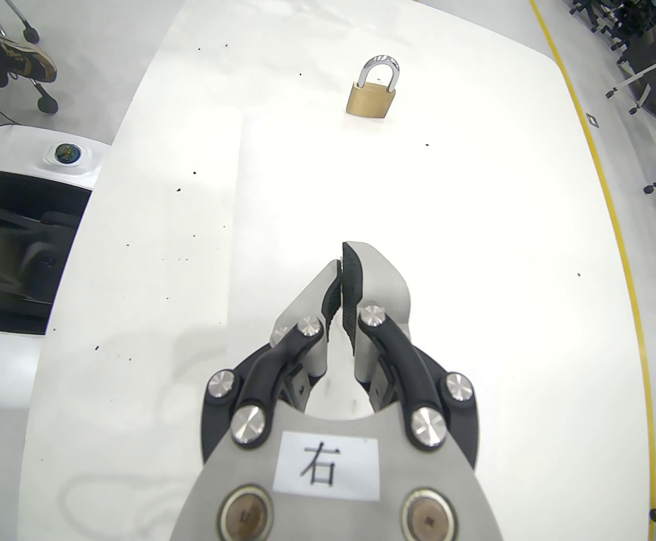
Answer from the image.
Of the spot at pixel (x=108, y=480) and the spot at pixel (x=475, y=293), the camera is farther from the spot at pixel (x=475, y=293).
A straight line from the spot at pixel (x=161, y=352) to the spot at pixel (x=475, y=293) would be 27.2 centimetres long.
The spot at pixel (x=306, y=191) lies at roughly 22.8 centimetres from the camera.
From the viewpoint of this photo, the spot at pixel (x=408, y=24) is 33.8 centimetres away.
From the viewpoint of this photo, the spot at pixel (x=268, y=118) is 24.2 centimetres away.
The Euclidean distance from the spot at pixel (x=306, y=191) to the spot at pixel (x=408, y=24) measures 32.4 centimetres.
